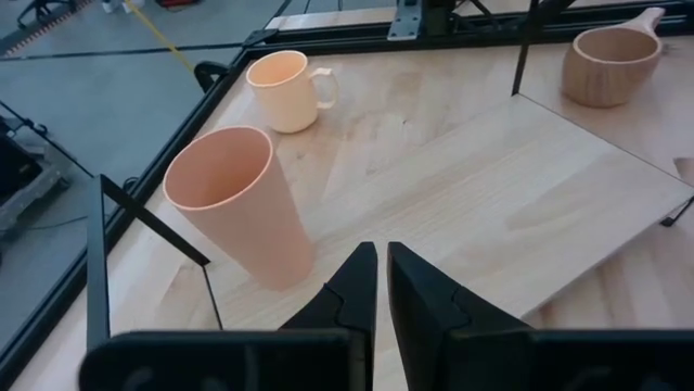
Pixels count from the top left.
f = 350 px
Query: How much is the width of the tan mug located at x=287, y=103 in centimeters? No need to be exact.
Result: 10 cm
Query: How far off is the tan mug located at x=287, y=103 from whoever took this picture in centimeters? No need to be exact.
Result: 47 cm
